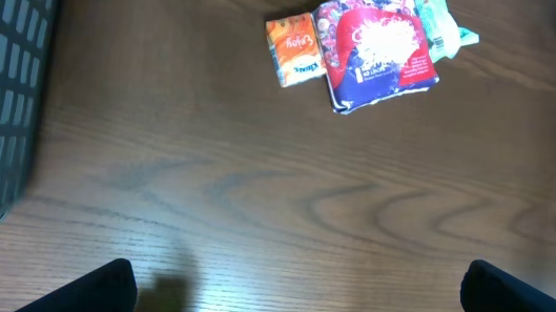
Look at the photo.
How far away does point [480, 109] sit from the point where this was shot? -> 480 mm
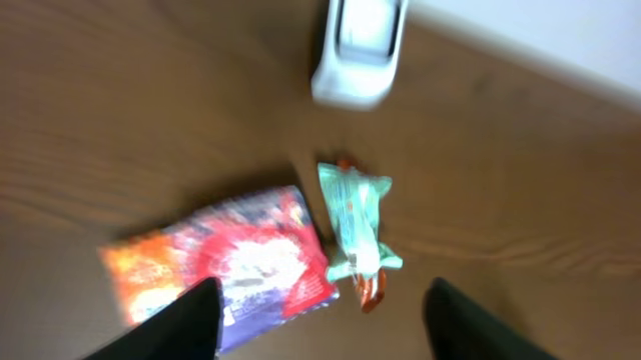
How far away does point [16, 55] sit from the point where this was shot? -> 303 mm
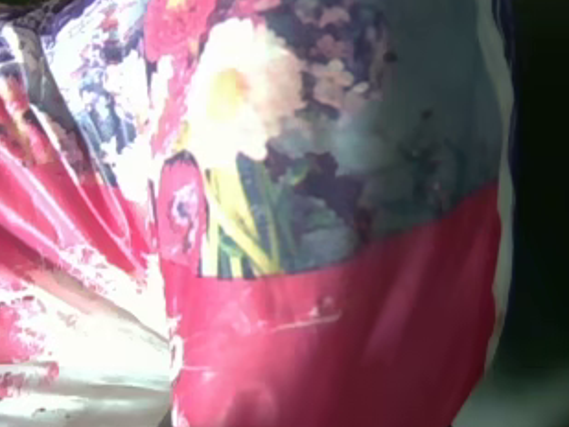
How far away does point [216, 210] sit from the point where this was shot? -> 71 mm
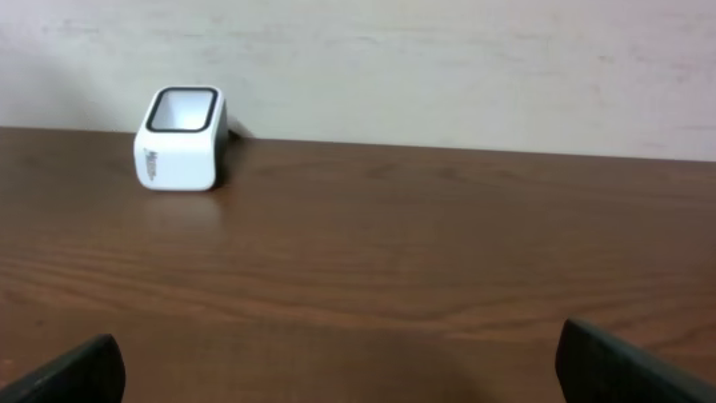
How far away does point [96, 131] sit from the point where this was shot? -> 618 mm
